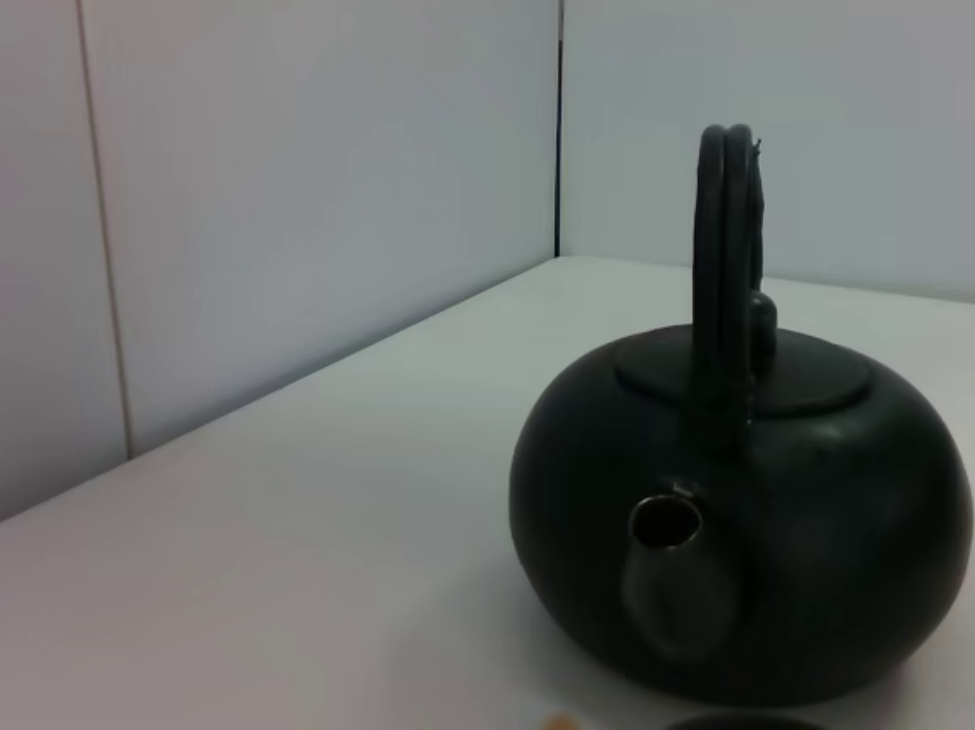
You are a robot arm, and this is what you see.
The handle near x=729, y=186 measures 1.6cm across.
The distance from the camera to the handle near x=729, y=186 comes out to 26.7cm.
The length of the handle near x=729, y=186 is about 8.5cm.
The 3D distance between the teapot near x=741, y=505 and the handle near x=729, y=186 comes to 8.1cm.
